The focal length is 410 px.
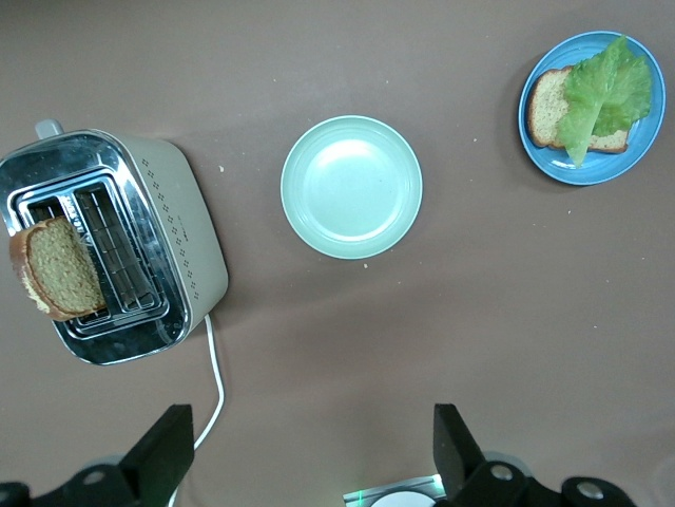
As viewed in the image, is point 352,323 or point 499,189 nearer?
point 499,189

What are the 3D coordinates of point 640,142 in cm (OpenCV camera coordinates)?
(41.6, -16.1, 56.2)

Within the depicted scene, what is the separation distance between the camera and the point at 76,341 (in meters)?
0.449

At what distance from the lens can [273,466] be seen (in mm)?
697

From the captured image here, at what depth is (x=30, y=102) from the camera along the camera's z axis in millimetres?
570

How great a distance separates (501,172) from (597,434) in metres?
0.476

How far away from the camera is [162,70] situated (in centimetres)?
56.1

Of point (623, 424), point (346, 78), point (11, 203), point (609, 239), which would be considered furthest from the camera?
point (623, 424)

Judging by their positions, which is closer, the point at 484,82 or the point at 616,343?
the point at 484,82

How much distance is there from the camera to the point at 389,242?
1.946 feet

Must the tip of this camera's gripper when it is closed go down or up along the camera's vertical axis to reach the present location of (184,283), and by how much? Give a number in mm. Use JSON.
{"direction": "up", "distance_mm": 34}

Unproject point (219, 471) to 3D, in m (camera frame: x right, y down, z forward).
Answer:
(-0.209, 0.368, 0.700)

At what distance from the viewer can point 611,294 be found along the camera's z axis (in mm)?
630

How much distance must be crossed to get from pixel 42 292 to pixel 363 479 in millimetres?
571

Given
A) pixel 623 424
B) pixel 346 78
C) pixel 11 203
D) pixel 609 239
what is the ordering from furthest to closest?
pixel 623 424, pixel 609 239, pixel 346 78, pixel 11 203

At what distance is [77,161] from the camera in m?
0.408

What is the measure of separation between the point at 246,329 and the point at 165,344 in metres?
0.191

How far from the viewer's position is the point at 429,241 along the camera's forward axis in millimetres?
613

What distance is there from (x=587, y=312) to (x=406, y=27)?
0.503 metres

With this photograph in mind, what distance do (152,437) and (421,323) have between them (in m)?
0.551

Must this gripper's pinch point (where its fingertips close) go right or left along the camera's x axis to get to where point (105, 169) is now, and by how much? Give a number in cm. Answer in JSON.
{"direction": "left", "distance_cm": 22.8}

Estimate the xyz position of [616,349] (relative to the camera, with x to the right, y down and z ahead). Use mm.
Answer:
(442, 146, 649)

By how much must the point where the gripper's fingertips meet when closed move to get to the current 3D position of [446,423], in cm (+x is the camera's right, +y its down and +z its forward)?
(4.5, -0.9, -3.2)

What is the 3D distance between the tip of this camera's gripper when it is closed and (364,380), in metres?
0.519

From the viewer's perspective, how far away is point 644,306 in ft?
2.079

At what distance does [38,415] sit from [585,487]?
2.737 ft

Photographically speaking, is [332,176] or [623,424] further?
[623,424]
